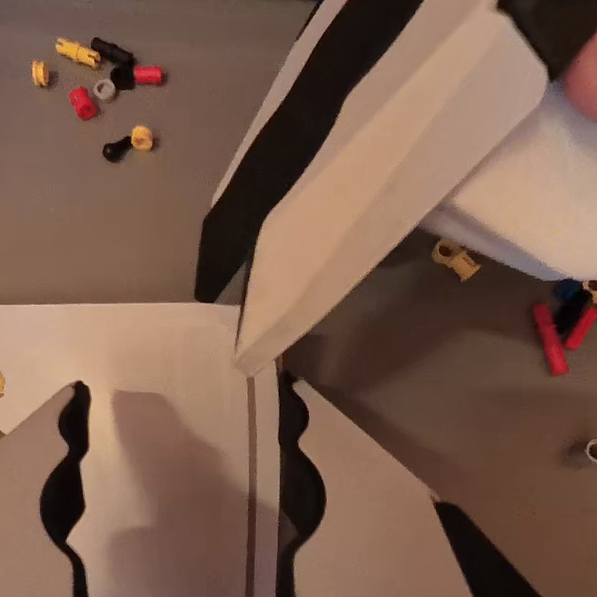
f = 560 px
Input: Which is further into the scene, pixel 227,67 or pixel 357,485?
Output: pixel 227,67
Input: Range to pixel 150,200? In meters, please.
Output: approximately 0.200 m
Input: Work out which of pixel 494,573 and pixel 1,229 is closer to the camera.
Output: pixel 494,573
Input: Quick sanity check: pixel 174,270 more than 0.1 m out from the camera?
Output: yes
Input: the depth at pixel 72,188? In meters, please.
Output: approximately 0.198 m
Input: How far is it from pixel 227,67 over to pixel 494,573? In meters, please.
Output: approximately 0.201 m
